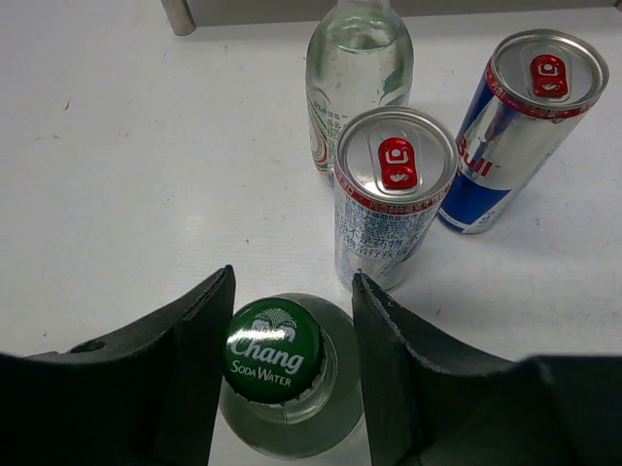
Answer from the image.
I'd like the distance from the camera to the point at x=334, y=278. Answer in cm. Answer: The camera is 27.9 cm from the point at x=334, y=278.
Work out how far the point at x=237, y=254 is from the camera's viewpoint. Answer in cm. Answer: 29.1 cm.
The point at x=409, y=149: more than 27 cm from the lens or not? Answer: Nope
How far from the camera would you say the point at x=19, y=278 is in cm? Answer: Maybe 29.5 cm.
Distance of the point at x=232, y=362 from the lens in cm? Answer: Around 8.5 cm.
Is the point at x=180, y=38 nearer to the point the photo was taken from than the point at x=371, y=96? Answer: Nope
